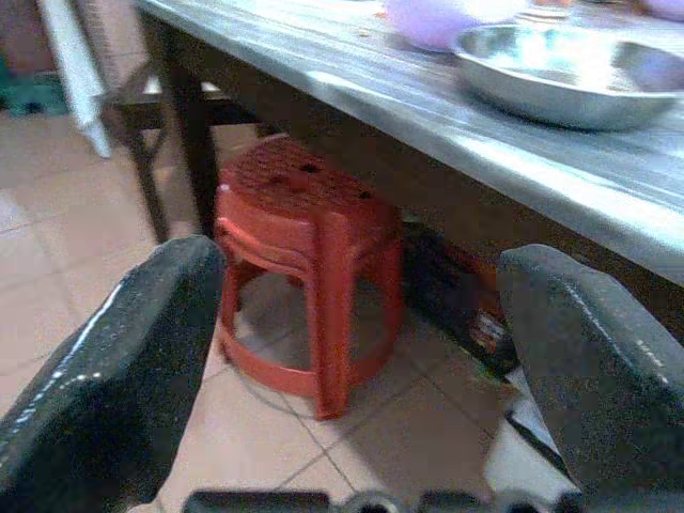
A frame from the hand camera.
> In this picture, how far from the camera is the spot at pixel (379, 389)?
916 mm
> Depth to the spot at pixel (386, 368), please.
958 mm
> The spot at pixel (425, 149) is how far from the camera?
273 mm
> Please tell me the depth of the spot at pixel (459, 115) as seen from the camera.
276 mm
